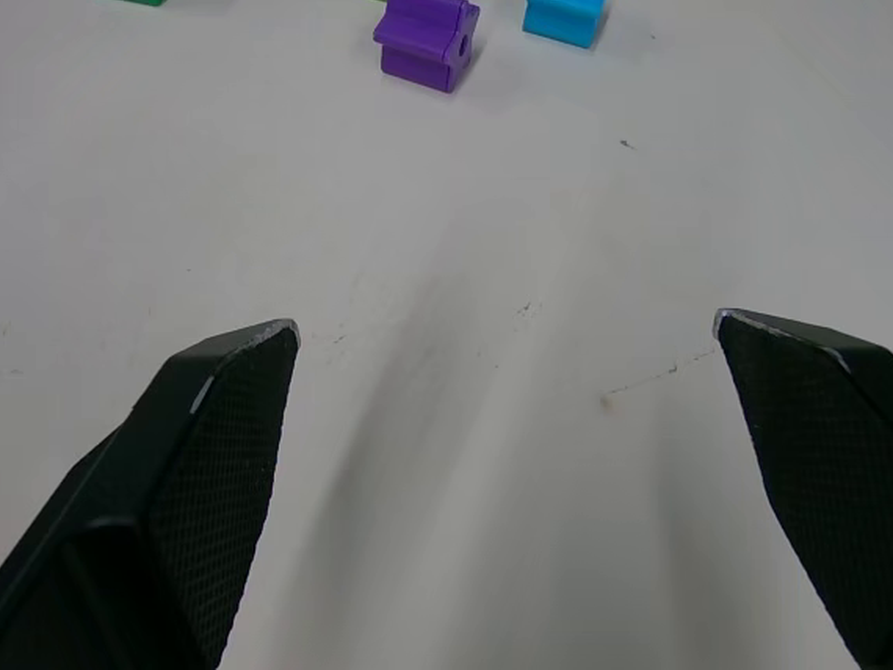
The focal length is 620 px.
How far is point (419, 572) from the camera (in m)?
0.14
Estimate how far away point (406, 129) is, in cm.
23.2
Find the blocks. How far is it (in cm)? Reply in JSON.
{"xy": [426, 30], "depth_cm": 22.2}
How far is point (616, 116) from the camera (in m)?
0.25
